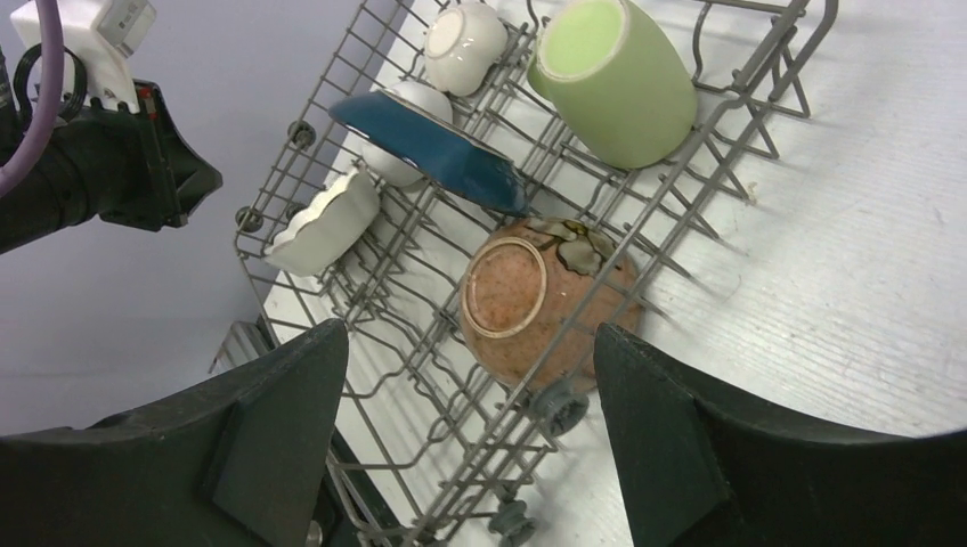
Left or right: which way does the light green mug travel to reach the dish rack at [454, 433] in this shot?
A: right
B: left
B
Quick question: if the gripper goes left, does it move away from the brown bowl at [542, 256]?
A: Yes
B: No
A
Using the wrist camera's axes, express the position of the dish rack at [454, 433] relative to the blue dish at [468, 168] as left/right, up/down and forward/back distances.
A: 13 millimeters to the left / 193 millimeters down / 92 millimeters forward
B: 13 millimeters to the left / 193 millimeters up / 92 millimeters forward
A
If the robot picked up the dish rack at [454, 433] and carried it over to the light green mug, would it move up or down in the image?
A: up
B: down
A
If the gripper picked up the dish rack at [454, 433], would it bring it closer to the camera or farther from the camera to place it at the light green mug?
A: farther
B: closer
B
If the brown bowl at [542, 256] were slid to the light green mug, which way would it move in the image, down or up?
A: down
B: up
B
